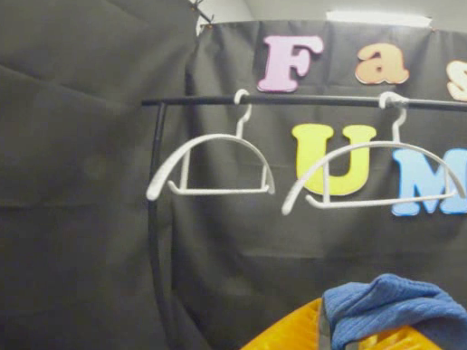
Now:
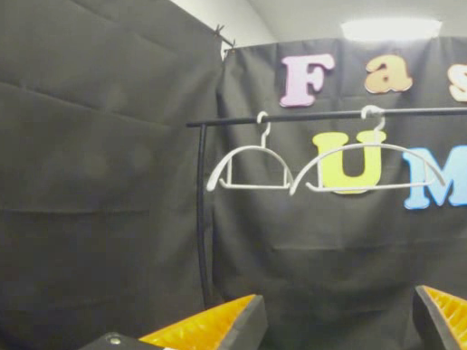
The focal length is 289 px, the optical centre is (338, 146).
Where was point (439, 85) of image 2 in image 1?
[437, 81]
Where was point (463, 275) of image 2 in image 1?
[451, 290]
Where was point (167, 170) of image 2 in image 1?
[121, 157]
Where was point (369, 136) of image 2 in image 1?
[357, 131]
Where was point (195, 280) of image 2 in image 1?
[148, 289]
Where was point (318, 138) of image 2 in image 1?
[298, 130]
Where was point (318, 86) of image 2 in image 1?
[302, 71]
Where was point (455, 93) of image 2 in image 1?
[453, 91]
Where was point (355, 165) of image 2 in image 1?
[340, 163]
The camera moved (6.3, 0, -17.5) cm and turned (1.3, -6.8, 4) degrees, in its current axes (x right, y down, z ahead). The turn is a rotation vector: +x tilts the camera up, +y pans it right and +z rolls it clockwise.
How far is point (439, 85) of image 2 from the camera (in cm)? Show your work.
In image 1: (437, 81)
Lens distortion: too large to triangulate
Estimated depth ≈ 129.4 cm
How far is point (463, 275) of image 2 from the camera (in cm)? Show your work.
In image 1: (451, 290)
Lens distortion: too large to triangulate
Estimated depth ≈ 105.6 cm
